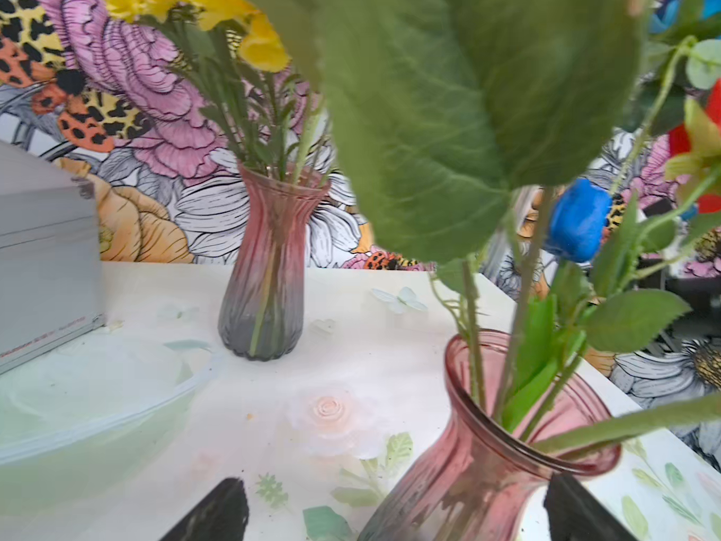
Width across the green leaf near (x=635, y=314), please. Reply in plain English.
Edge to edge, the green leaf near (x=635, y=314) spans 28 mm.

